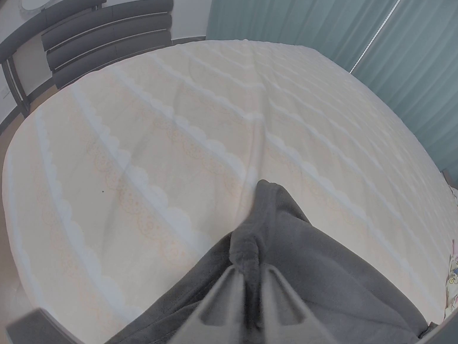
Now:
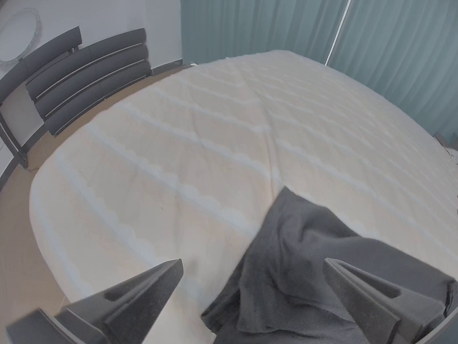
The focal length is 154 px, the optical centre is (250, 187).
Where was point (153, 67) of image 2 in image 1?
[173, 38]
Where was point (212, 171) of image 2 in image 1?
[172, 156]
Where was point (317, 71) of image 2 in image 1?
[339, 76]
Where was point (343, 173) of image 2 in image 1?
[341, 193]
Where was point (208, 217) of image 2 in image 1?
[148, 214]
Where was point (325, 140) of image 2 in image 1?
[329, 147]
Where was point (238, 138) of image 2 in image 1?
[221, 122]
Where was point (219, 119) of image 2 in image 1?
[207, 97]
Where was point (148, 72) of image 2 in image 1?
[168, 42]
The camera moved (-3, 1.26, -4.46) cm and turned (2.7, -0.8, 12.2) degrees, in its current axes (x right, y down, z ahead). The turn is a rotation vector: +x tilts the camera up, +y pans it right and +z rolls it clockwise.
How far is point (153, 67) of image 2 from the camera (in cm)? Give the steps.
Same point in image 1: (173, 38)
Lens distortion: too large to triangulate
Depth by eye ≈ 125.0 cm
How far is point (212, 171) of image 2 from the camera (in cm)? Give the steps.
Same point in image 1: (172, 156)
Lens distortion: too large to triangulate
Depth by eye ≈ 18.4 cm
